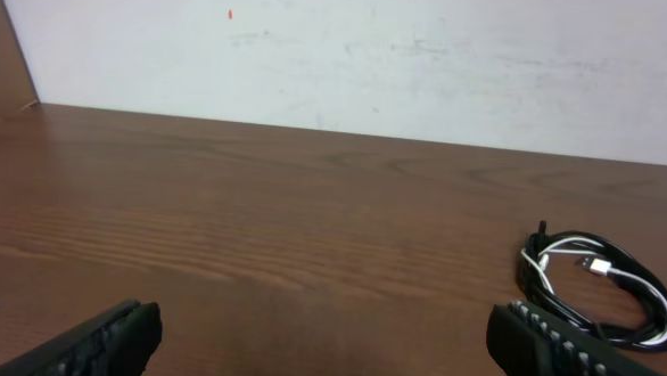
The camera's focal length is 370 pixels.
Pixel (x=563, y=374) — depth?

Depth: 0.067 m.

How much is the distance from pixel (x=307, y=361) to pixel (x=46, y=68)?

Best guess: 0.640 m.

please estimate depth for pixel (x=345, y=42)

About 0.540 m from the camera.

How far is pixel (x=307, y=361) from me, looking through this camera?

Roughly 0.263 m.

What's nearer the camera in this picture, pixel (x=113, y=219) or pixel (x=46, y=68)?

Pixel (x=113, y=219) is nearer the lens.

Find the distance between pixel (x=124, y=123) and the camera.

That's 0.579 m.

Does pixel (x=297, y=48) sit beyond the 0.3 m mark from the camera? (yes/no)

Yes

